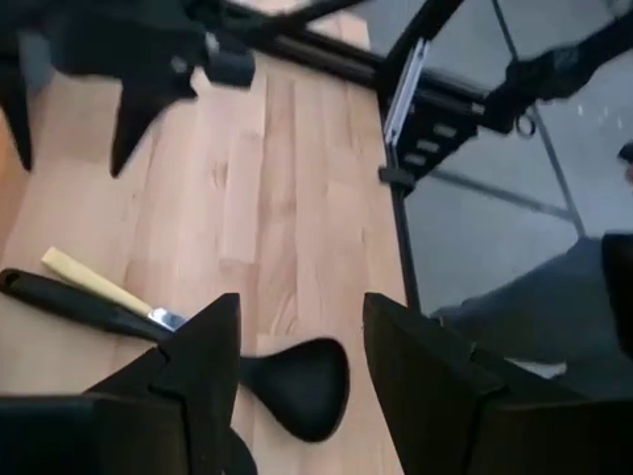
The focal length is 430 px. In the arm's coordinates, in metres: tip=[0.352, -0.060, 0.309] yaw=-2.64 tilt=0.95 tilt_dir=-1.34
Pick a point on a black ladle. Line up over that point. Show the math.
Black ladle: pixel (297, 378)
Where the gripper would land: (150, 448)
Gap right in the image ≈ 0.125 m
Gap up in the image ≈ 0.062 m
Image right, in the arm's axes = (cos(yaw), sin(yaw)) = (cos(-2.64), sin(-2.64)) = (-0.877, -0.481)
Image up, in the arm's axes = (-sin(yaw), cos(yaw)) = (0.481, -0.877)
Move = gap right × image right + gap up × image up = 0.125 × (-0.877, -0.481) + 0.062 × (0.481, -0.877) = (-0.080, -0.114) m
New position = tip + move = (0.352, -0.060) + (-0.080, -0.114) = (0.272, -0.174) m
Distance to move = √((-0.080)² + (-0.114)²) = 0.139 m
Already lined up (within 0.02 m)? 0.139 ≥ 0.02, so no
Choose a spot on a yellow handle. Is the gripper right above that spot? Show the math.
Yellow handle: pixel (78, 275)
Where the gripper would land: (150, 448)
Gap right in the image ≈ -0.089 m
Gap up in the image ≈ 0.146 m
Image right, in the arm's axes = (cos(yaw), sin(yaw)) = (cos(-2.64), sin(-2.64)) = (-0.877, -0.481)
Image up, in the arm's axes = (-sin(yaw), cos(yaw)) = (0.481, -0.877)
Move = gap right × image right + gap up × image up = -0.089 × (-0.877, -0.481) + 0.146 × (0.481, -0.877) = (0.148, -0.085) m
New position = tip + move = (0.352, -0.060) + (0.148, -0.085) = (0.500, -0.145) m
Distance to move = √(0.148² + (-0.085)²) = 0.171 m
Lined up (within 0.02 m)? 0.171 ≥ 0.02, so no
